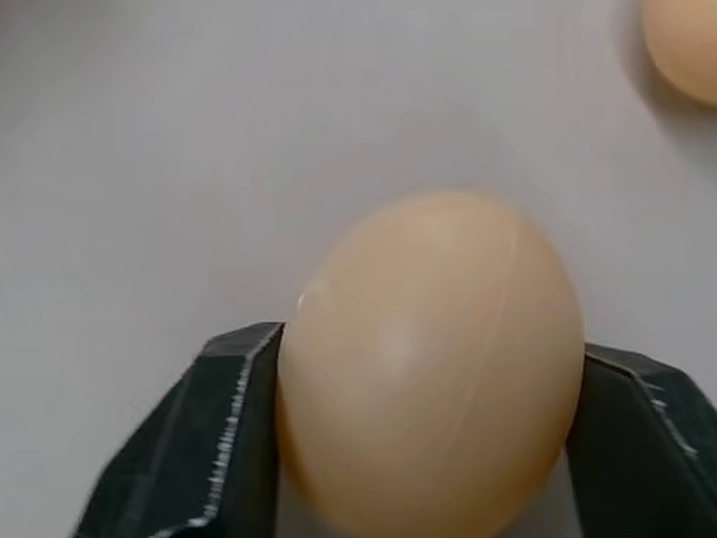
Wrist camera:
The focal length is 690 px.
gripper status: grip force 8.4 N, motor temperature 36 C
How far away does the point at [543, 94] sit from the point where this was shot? 13 cm
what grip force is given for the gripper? 8.4 N
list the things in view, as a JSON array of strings ["egg between the gripper fingers", "second rounded egg-like object at the top right", "dark gripper fingers", "plain light grey surface"]
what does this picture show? A close-up of a robot gripper's two dark fingers around a light brown object on a plain grey surface, with another similar object partly visible at the top right.
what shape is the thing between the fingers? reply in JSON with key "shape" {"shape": "oval"}
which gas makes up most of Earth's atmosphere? Nitrogen
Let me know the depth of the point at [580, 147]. 13 cm
